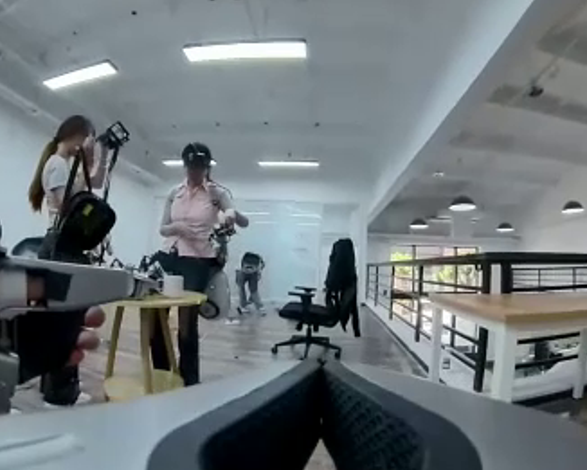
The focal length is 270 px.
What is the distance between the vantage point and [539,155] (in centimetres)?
1136.9

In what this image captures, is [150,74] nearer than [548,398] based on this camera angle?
No

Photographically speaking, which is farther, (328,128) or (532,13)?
(328,128)

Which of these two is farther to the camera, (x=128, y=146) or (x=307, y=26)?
(x=128, y=146)

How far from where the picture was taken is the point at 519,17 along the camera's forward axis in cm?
253.6

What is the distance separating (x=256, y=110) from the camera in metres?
12.856

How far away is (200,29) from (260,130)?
7041 millimetres

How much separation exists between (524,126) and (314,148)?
38.019 ft

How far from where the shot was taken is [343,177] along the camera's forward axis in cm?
1737.3

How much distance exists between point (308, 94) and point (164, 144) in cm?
1078.8

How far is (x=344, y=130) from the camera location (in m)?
13.888

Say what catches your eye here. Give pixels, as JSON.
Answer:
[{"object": "wooden table", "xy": [559, 308]}]

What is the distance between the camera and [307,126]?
1398.5 centimetres

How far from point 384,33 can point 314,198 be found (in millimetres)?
11069

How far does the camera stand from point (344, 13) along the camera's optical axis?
684.7 centimetres

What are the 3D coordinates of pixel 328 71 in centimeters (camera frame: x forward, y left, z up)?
(961.6, -127.6, 641.5)

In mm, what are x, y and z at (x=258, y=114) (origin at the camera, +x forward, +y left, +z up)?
(13111, 1846, 6073)

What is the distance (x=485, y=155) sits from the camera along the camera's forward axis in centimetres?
1205.1
